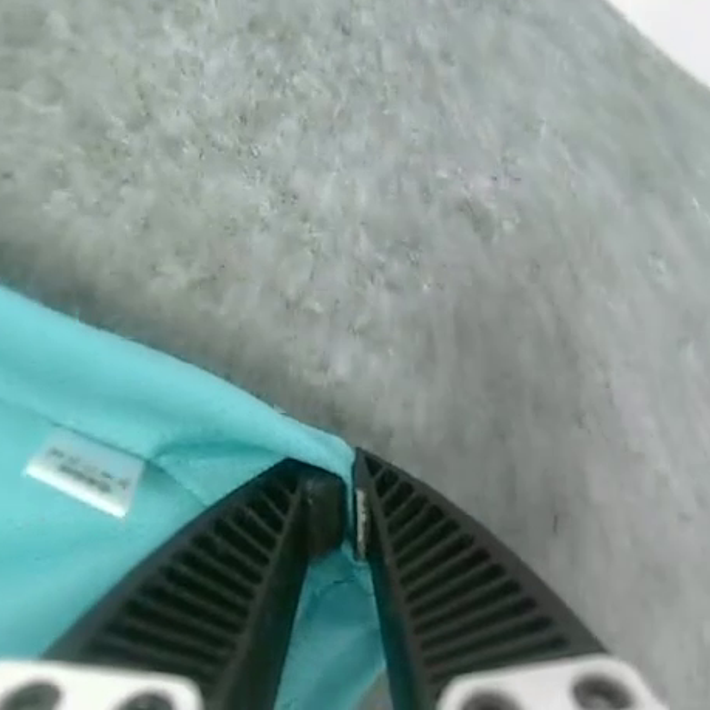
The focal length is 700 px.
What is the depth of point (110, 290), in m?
0.140
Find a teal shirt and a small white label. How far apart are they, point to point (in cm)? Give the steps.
Teal shirt: at (17, 430), depth ≈ 11.8 cm
Small white label: at (81, 474), depth ≈ 12.0 cm
Gap across the image ≈ 1.2 cm
Depth gap = 12.0 - 11.8 = 0.2 cm
Distance = √(gap across the image² + depth gap²) = √(1.2² + 0.2²) = 1.2 cm
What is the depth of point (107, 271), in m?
0.140
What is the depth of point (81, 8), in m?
0.151
